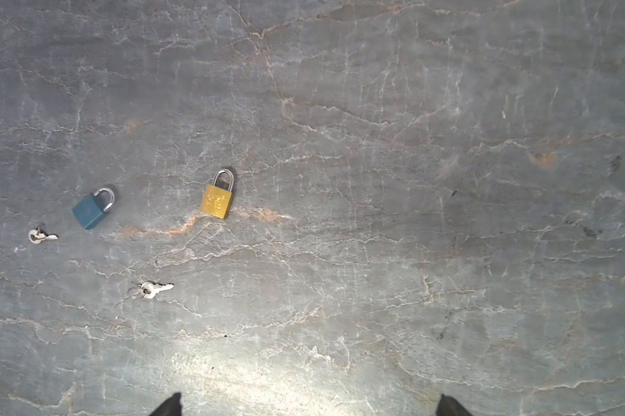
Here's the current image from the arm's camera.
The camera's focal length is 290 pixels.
Sweeping across the image from its left edge, which of the blue padlock at x=89, y=213 or the brass padlock at x=216, y=197 would the gripper draw level with first?
Answer: The blue padlock
To make the brass padlock at x=216, y=197 bump the blue padlock at x=89, y=213 by a sideways shove, should the shove go leftward or rightward, as the camera sees it?
Answer: Leftward
